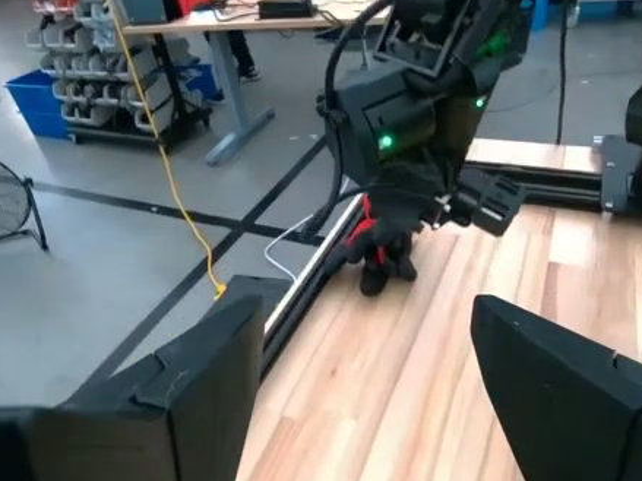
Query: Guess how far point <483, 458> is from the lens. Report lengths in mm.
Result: 398 mm
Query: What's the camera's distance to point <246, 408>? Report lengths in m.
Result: 0.093 m
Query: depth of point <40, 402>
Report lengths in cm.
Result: 158.6 cm
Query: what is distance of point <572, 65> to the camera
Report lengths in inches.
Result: 125.8 in
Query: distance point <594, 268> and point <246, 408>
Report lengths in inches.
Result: 22.4 in
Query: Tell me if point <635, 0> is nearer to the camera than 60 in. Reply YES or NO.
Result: NO
